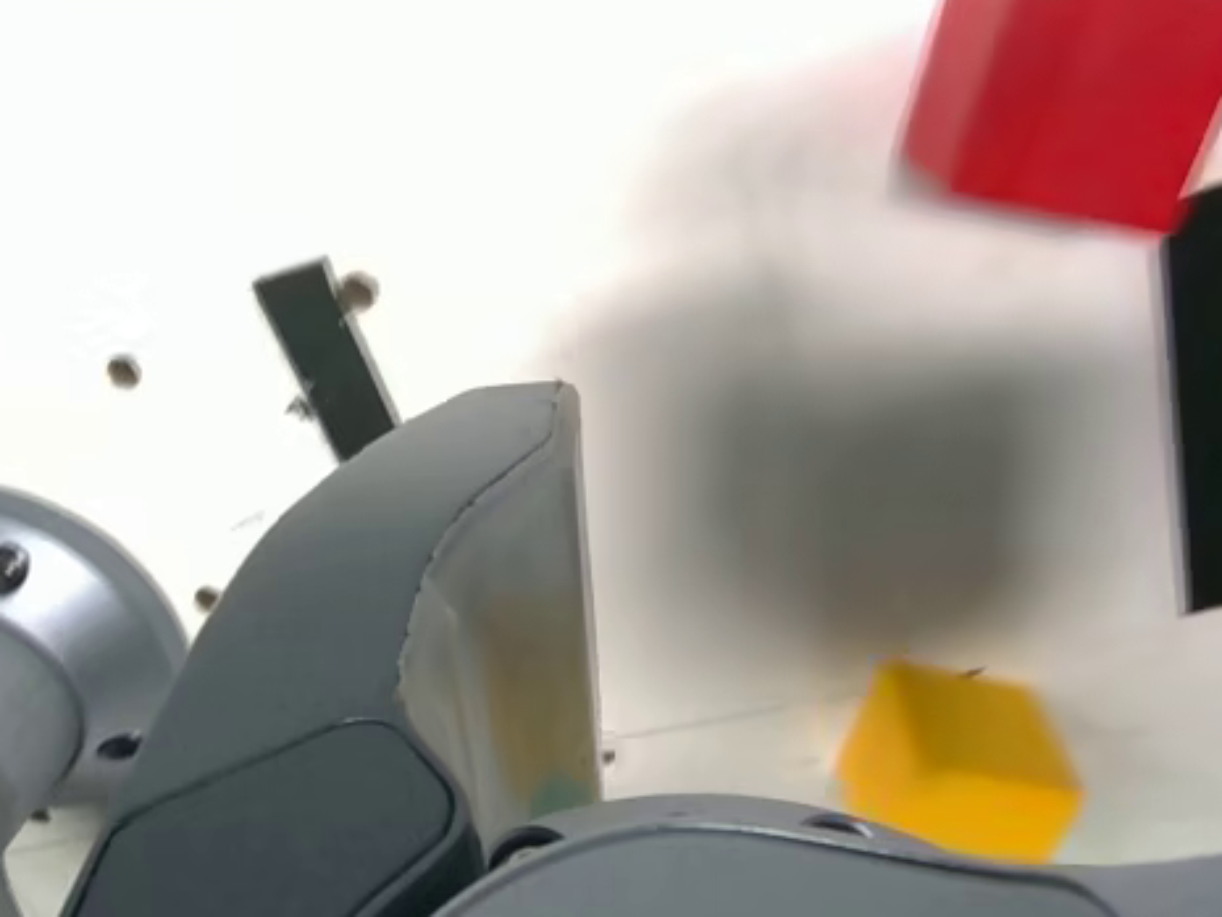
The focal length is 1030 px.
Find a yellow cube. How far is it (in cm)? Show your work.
Pixel: (955, 763)
Endpoints: (852, 719), (1082, 803)
Span in pixels = sqrt((1082 - 852)^2 + (803 - 719)^2) = 245 px
Real span ≈ 6.1 cm
Distance = focal length * real span / span in pixels = 1030 * 6.1 / 245 = 25.6 cm
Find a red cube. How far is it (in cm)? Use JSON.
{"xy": [1081, 88], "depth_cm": 16.4}
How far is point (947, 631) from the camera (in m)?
0.263
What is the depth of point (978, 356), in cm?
22.8
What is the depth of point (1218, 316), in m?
0.219
